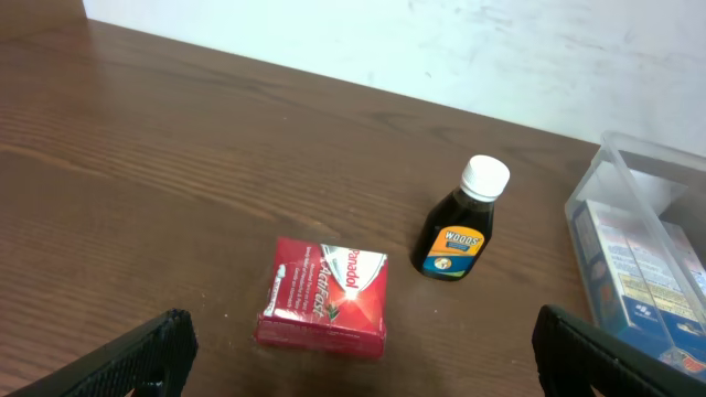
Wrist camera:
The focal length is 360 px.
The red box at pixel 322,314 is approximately 7.6 centimeters in width.
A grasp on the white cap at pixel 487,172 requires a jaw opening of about 2.9 centimeters.
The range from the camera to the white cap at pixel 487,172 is 25.1 centimeters.
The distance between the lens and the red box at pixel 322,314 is 23.1 centimeters.
